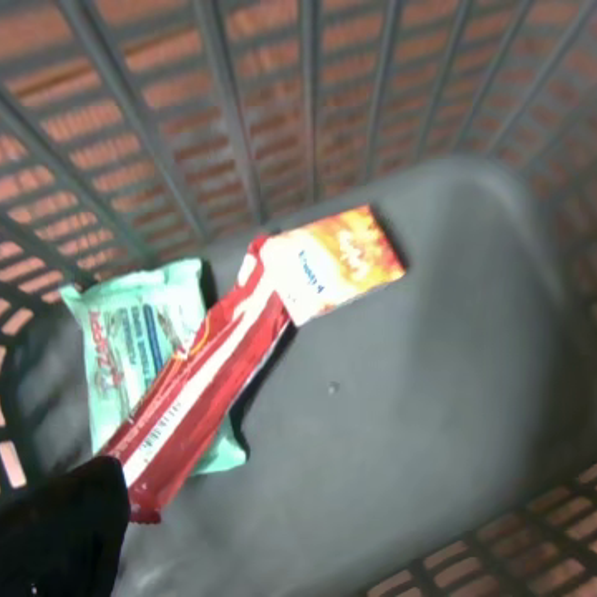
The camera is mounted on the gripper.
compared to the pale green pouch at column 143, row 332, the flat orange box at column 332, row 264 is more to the right in this shot.
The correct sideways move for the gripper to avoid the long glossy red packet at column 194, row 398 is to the right.
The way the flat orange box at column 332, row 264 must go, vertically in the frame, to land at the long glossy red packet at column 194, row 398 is down.
